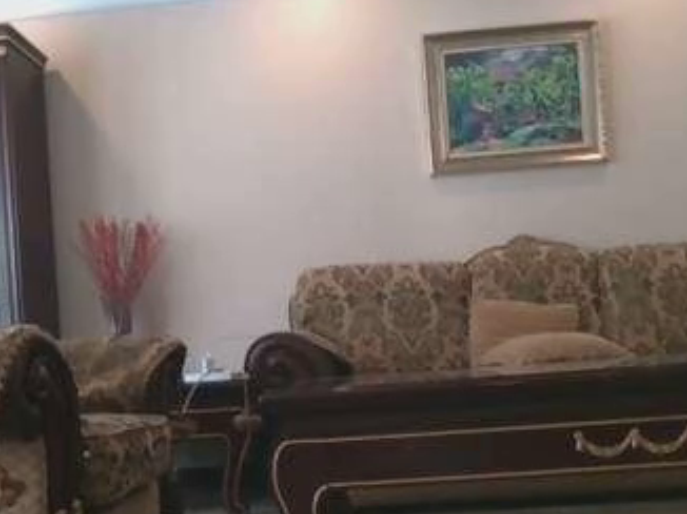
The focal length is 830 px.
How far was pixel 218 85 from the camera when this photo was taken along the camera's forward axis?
13.522ft

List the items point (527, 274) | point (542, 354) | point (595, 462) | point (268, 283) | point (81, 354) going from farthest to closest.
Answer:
point (268, 283) > point (527, 274) > point (542, 354) > point (81, 354) > point (595, 462)

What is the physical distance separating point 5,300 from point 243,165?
1.270m

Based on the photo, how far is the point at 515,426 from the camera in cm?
168.6

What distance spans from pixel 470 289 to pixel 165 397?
5.360 ft

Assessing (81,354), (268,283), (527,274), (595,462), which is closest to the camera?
(595,462)

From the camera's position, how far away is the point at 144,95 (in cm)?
413.1

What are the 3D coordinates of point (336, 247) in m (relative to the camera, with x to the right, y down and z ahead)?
(-0.039, -0.038, 3.992)

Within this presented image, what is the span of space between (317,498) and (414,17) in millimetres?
2955

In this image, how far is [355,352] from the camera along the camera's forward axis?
3.554 metres

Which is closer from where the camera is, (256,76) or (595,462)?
(595,462)

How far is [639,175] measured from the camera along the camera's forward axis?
3.963 m

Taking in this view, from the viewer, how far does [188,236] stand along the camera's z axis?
4029mm

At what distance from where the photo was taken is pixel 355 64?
410.1 cm

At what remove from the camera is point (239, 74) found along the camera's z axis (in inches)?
162.31

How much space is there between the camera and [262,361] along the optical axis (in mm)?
2980

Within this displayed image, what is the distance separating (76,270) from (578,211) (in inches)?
95.11

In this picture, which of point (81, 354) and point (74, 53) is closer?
point (81, 354)

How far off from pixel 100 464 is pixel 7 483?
0.418m

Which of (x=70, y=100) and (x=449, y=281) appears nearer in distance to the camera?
(x=449, y=281)

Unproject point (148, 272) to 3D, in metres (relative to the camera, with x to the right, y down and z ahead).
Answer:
(-0.947, 0.081, 4.013)

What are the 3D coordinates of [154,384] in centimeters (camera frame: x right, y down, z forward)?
(-54.9, 37.1, 237.4)

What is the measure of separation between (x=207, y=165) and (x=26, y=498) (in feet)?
8.722
